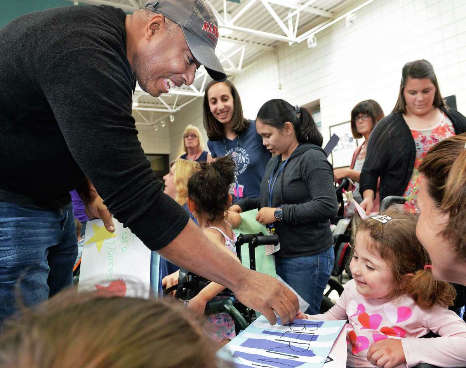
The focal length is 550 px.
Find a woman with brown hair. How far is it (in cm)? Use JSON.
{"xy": [235, 138], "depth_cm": 302.9}
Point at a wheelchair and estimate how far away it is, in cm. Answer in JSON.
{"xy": [230, 301], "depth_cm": 202.3}
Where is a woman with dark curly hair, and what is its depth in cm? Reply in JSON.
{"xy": [297, 199], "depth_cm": 241.2}
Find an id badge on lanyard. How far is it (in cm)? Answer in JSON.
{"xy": [271, 191], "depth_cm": 247.9}
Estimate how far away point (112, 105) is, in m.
1.53
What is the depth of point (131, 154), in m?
1.55
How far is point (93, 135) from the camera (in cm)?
151.5
